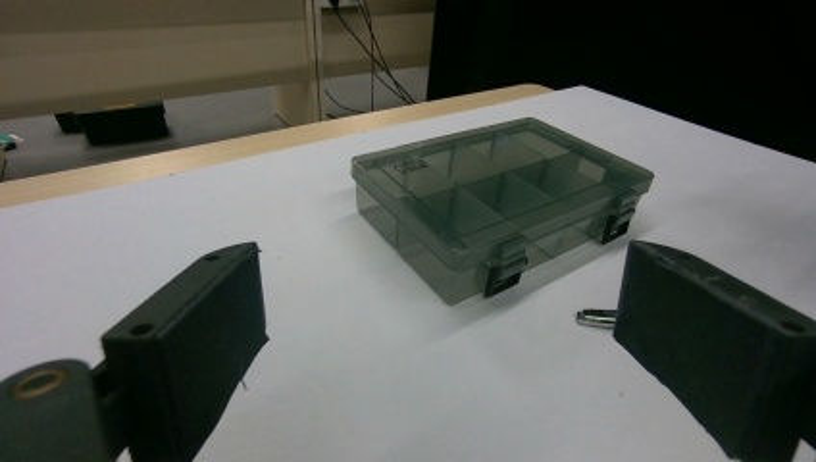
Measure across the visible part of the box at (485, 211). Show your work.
Physical size ≈ 21.3 cm
Edge pixels: (381, 235), (653, 174)
Apparent size = sqrt((653 - 381)^2 + (235 - 174)^2) = 279 px
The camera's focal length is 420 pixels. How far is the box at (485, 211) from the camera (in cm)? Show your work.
Depth = focal length * physical size / apparent size = 420 * 21.3 / 279 = 32.1 cm
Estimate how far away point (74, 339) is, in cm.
22.3
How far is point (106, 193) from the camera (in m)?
0.342
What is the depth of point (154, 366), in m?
0.060
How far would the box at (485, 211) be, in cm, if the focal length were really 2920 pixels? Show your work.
Depth = focal length * physical size / apparent size = 2920 * 21.3 / 279 = 222.9 cm
